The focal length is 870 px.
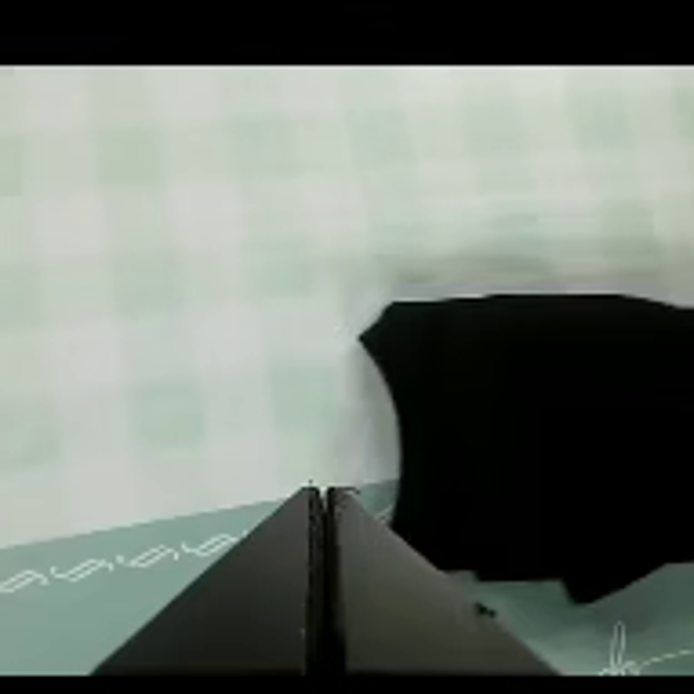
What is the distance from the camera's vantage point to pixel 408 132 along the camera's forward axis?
1.841 ft

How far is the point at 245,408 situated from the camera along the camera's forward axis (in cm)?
49.8

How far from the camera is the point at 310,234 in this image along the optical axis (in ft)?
1.743

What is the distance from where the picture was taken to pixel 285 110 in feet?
1.793

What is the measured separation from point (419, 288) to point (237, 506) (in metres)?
0.172

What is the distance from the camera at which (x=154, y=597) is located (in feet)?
1.514

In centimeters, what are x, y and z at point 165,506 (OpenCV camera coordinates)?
(-10.0, 8.8, 47.5)

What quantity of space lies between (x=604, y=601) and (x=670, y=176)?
0.935 ft

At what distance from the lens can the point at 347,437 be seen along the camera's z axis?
0.507 meters

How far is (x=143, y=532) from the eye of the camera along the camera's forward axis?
0.470m

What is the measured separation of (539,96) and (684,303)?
16.7 cm

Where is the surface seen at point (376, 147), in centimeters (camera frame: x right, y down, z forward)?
(1.8, -12.5, 55.4)

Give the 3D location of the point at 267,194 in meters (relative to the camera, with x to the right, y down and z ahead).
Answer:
(-0.048, -0.092, 0.531)

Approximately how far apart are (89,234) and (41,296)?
0.045 m

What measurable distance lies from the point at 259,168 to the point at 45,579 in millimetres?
266

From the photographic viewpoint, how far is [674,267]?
0.580 metres

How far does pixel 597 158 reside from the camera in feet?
1.923

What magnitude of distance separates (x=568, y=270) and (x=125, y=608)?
33.7 cm
